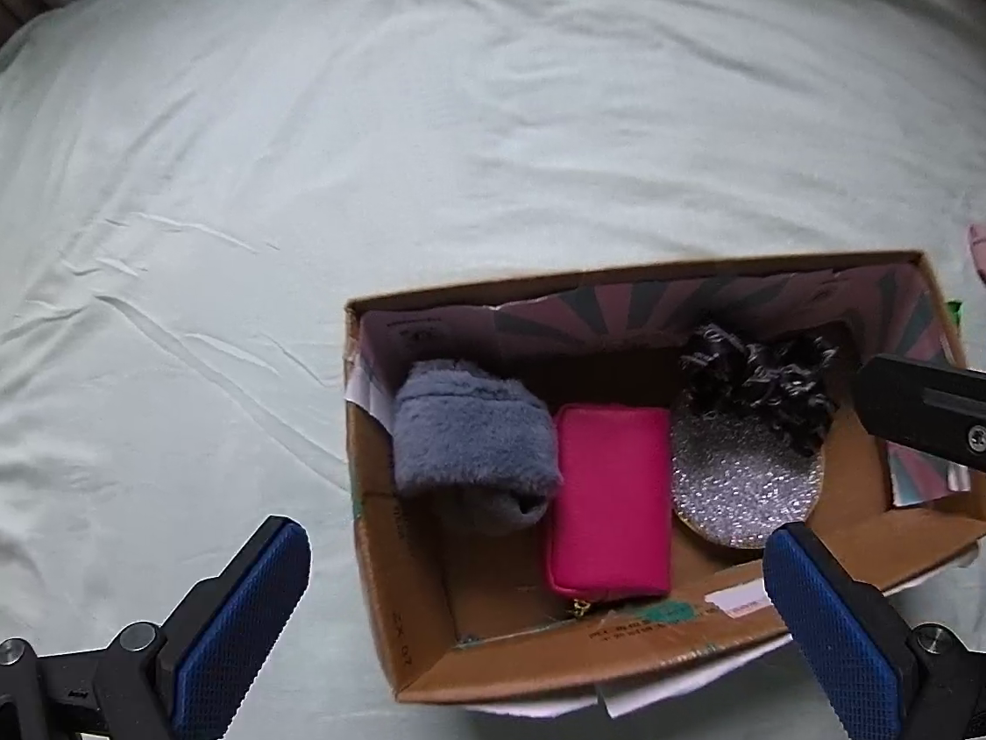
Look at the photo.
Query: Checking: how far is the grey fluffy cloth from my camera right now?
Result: 212 millimetres
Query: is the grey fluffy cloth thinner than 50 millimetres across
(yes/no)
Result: no
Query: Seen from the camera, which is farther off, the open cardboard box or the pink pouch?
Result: the pink pouch
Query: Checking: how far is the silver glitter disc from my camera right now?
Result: 278 millimetres
